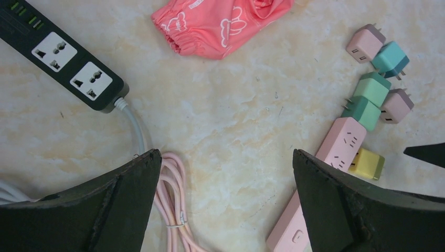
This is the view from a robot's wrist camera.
The axial distance from the jaws to the black power strip at x=68, y=58 is 142 mm.
To be in line with the black power strip at x=68, y=58, the fingertips should slide 180 mm left.
